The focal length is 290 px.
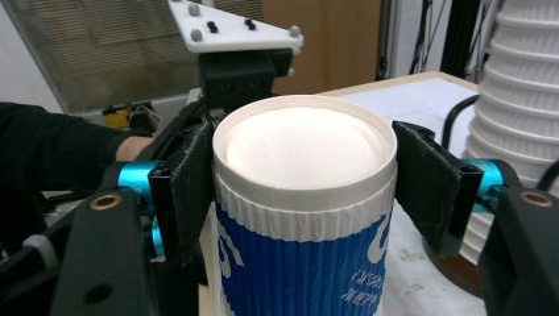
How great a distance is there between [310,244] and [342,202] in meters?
0.015

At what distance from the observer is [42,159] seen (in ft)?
1.007

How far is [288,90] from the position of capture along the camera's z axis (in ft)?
6.507

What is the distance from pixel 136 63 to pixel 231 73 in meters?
2.386

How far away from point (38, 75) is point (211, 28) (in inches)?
100.97

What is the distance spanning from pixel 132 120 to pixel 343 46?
1407 millimetres

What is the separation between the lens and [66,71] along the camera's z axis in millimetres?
2066

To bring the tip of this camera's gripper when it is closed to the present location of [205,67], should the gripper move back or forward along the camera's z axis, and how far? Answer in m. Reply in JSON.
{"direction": "forward", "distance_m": 0.043}

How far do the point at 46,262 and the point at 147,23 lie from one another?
2.422 m

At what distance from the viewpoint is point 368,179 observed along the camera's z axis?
0.263ft

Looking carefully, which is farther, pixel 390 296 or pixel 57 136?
pixel 57 136

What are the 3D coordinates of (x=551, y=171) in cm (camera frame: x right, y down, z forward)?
(15.0, 0.8, 15.7)

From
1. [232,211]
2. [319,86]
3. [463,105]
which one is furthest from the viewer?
[319,86]

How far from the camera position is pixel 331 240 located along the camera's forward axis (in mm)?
82

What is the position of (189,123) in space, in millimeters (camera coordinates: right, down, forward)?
(-55, -21, 175)

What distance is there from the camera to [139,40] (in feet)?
6.925

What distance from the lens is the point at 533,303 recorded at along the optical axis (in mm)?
53

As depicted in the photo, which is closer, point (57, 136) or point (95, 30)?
point (57, 136)

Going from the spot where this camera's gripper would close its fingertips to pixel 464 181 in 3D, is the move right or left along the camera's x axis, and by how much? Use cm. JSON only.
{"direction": "right", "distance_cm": 3.7}

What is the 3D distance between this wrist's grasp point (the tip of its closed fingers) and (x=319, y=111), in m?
0.032

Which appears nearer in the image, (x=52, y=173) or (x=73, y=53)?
(x=52, y=173)

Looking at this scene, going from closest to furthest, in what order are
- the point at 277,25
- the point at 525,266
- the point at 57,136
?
1. the point at 525,266
2. the point at 57,136
3. the point at 277,25

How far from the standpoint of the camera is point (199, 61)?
0.159 metres

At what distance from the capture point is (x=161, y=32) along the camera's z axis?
2135mm

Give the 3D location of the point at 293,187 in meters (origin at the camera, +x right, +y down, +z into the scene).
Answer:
(0.004, 0.008, 0.077)

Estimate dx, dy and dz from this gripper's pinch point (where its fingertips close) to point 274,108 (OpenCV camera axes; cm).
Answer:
(-1.1, -2.8, 1.4)
